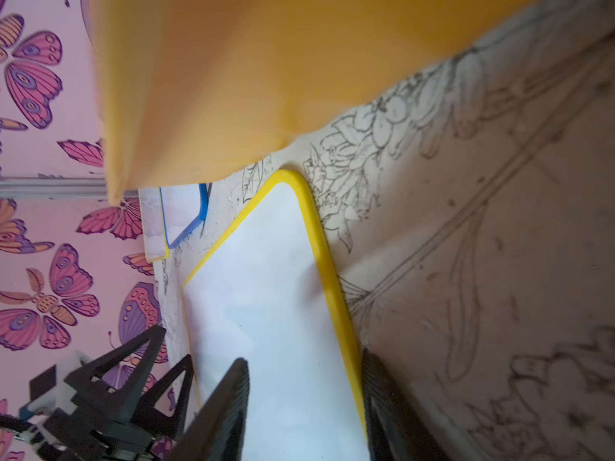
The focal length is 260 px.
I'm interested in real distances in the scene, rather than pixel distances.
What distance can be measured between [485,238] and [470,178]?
15mm

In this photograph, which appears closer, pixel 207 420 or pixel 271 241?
pixel 207 420

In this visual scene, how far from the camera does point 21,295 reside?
52.4 cm

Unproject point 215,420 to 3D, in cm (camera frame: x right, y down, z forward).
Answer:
(-2.4, 4.5, 6.7)

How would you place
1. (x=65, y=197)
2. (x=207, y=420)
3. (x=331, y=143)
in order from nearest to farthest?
(x=207, y=420), (x=331, y=143), (x=65, y=197)

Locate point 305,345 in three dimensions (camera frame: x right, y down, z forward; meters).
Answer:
(-0.001, 0.053, 0.129)

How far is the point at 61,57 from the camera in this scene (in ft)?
1.39

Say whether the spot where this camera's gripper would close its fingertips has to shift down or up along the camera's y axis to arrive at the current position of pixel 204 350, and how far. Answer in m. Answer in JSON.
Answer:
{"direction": "down", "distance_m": 0.074}

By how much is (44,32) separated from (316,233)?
1.883ft

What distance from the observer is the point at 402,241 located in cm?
8.3

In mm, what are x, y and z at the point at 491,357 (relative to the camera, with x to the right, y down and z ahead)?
(46, 30, 66)

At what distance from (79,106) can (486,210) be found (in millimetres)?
697

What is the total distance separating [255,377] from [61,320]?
60.1 centimetres

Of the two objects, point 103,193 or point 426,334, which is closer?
point 426,334

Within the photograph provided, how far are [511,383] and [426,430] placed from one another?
0.076ft

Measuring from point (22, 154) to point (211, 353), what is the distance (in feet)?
2.10

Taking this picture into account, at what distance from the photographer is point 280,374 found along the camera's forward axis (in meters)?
0.15

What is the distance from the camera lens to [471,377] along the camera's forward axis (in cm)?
7.0

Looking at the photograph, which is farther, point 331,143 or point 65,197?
point 65,197

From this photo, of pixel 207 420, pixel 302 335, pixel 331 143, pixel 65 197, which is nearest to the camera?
pixel 207 420

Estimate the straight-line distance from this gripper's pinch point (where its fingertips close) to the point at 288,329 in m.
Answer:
0.05

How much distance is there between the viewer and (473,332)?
0.07 m

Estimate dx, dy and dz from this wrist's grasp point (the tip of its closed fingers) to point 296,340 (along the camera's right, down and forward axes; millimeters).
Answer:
(-5, 4, 39)

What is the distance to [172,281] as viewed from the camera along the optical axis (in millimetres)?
425

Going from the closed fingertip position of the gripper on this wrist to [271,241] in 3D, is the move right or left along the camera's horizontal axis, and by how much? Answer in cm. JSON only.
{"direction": "left", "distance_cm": 2.0}

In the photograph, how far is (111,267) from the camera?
0.62 meters

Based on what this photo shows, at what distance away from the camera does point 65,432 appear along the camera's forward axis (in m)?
0.20
